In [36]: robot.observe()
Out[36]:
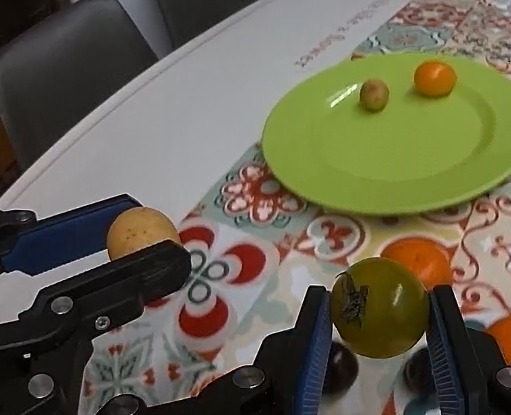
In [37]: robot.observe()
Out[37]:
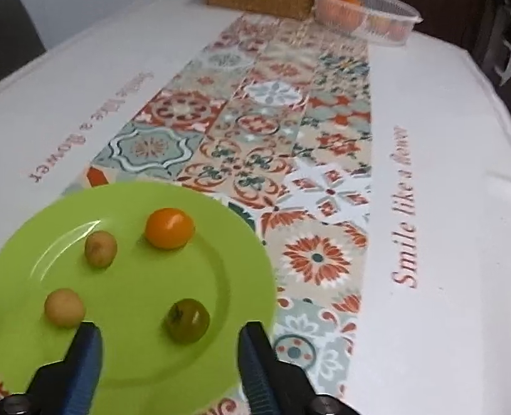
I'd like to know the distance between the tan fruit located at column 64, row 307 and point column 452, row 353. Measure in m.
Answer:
0.298 m
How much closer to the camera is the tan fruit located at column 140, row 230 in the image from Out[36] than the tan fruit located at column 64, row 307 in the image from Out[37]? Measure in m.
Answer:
0.085 m
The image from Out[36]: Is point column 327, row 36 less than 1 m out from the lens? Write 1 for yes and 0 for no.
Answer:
1
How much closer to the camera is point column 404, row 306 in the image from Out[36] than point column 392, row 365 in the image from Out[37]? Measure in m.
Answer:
0.157 m
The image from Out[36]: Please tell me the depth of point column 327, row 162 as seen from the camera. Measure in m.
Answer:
0.319 m
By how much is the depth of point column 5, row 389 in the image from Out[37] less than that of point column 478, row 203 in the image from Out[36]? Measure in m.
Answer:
0.051 m
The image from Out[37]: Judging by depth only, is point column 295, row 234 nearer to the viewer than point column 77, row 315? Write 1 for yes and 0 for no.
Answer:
0
